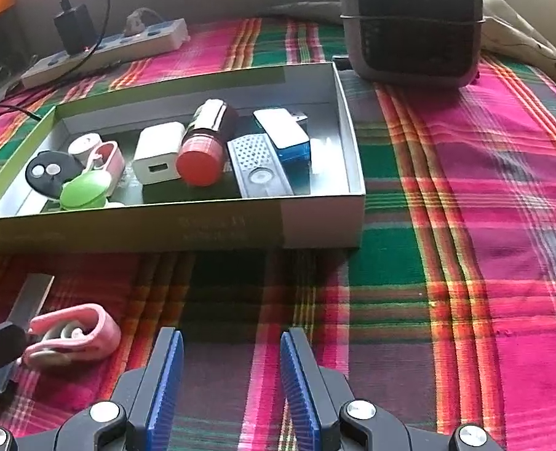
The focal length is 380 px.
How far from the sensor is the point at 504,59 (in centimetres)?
35.1

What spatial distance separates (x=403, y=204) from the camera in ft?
0.664

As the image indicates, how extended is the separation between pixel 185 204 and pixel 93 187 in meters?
0.063

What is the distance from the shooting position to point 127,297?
176mm

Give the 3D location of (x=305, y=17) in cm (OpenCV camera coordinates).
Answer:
(4.5, -28.1, 45.7)

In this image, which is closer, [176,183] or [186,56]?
[176,183]

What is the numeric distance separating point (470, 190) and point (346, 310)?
0.113 m

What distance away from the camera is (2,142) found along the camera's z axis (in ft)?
1.105

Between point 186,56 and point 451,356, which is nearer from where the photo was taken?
point 451,356

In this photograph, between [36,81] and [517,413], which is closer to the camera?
[517,413]

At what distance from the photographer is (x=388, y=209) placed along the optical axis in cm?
20.1

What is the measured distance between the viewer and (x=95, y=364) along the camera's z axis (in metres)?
0.151

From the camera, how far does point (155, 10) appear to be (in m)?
0.538

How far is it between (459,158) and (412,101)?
0.250ft

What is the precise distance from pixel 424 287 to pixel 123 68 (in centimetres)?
42.8

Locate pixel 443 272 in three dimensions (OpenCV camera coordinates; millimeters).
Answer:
(80, 21, 169)

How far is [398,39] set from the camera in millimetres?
263
